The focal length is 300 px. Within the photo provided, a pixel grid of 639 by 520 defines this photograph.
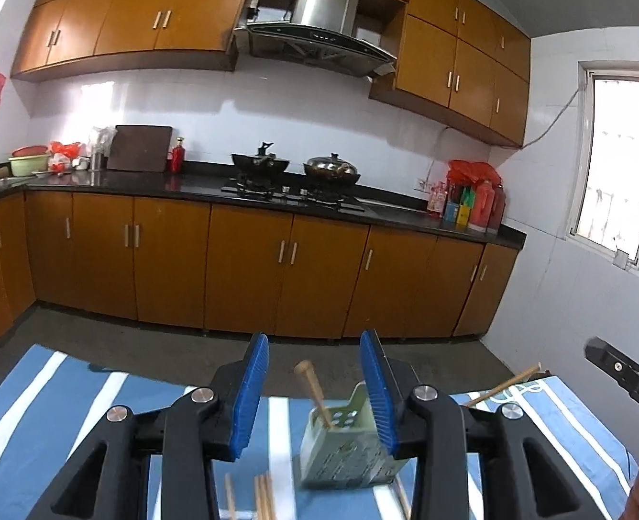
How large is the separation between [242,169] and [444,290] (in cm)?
133.9

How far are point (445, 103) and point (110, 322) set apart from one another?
2.311 metres

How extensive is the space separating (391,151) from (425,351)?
52.81 inches

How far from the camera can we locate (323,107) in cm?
169.5

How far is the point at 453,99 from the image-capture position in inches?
57.79

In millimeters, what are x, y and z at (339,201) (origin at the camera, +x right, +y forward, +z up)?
(108, 1540, 310)

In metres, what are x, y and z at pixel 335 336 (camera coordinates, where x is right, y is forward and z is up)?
(0.091, 1.634, -0.434)

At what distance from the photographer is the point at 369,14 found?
1463 millimetres

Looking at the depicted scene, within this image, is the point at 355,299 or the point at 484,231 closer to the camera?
the point at 355,299

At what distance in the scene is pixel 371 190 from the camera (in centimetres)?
193.7

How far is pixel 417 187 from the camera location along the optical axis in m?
2.006

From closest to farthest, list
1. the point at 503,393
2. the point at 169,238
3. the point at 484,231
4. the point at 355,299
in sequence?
the point at 503,393 → the point at 169,238 → the point at 355,299 → the point at 484,231

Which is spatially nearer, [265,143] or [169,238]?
[169,238]

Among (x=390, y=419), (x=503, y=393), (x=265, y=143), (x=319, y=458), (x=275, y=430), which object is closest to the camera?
(x=390, y=419)

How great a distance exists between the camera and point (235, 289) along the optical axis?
1.402 meters

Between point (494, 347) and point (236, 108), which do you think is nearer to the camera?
point (236, 108)

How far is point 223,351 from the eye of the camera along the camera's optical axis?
140.1 cm

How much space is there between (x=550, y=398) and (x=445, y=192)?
5.607 feet

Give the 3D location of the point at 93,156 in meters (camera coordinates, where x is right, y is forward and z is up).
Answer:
(-1.410, 1.368, 0.653)

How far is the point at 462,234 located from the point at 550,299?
2.439ft

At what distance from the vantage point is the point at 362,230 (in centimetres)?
142.7

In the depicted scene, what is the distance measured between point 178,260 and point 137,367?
1.813 ft

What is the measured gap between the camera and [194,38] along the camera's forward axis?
108.0 centimetres
